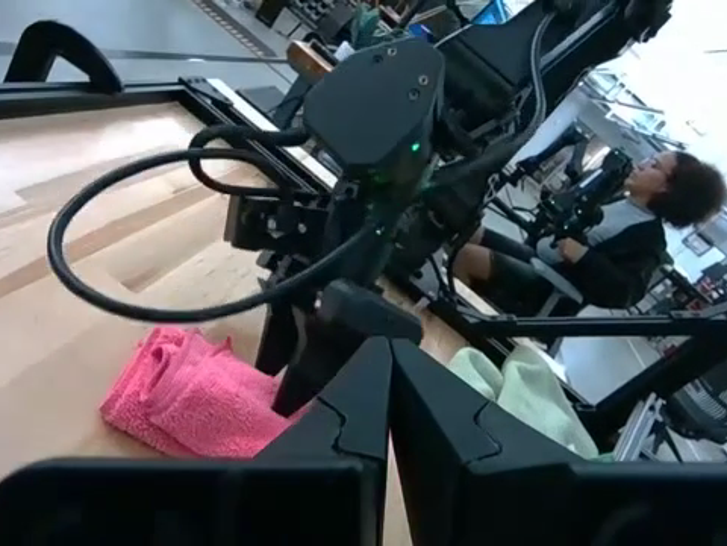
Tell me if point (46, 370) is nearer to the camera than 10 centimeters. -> no
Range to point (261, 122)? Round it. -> Around 73 centimeters.
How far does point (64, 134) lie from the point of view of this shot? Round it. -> That's 41 centimeters.
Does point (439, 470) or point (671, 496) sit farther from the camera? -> Point (439, 470) is more distant.
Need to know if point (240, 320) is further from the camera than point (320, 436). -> yes
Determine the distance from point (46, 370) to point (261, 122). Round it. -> approx 55 centimeters
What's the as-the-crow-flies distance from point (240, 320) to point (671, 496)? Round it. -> It's about 37 centimeters.
